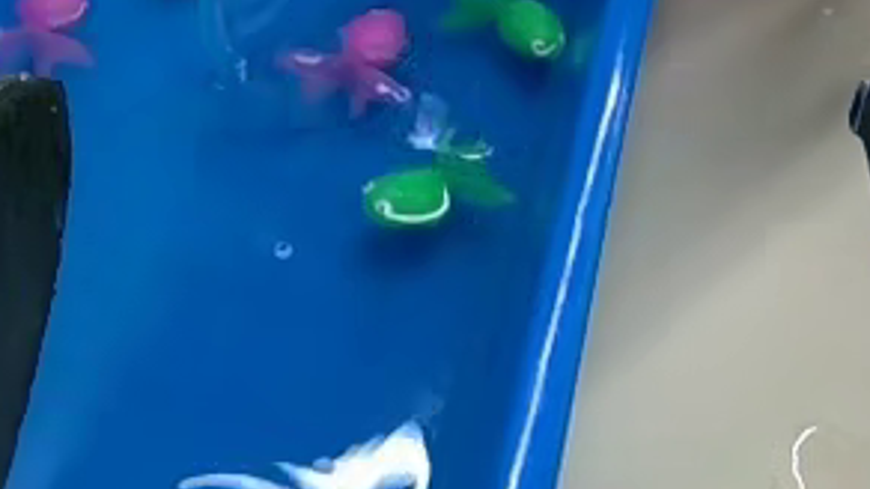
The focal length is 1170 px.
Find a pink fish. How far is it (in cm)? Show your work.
Location: (353, 61)
Opposite edges: (312, 95), (406, 43)
Span in pixels = sqrt((406 - 312)^2 + (95 - 43)^2) = 107 px
True span: about 3.0 cm
Depth = focal length * true span / span in pixels = 1170 * 3.0 / 107 = 32.8 cm
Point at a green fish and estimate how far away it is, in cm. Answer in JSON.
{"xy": [439, 195], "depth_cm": 29.5}
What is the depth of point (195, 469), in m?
0.25
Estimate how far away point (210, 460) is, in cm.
25.3
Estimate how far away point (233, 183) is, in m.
0.29
